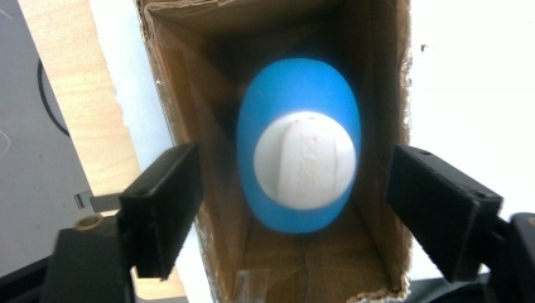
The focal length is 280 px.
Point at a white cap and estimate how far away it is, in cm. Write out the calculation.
Pixel: (305, 155)
Endpoints: (254, 160), (355, 160)
Size in the image = 355 - 254 = 101 px
Physical size ≈ 3.2 cm
Distance from the camera = focal length * physical size / size in the image = 280 * 3.2 / 101 = 8.9 cm
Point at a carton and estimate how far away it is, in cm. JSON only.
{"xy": [274, 255], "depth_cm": 17.9}
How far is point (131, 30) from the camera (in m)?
0.27
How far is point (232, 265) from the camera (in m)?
0.16
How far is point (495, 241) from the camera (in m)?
0.06
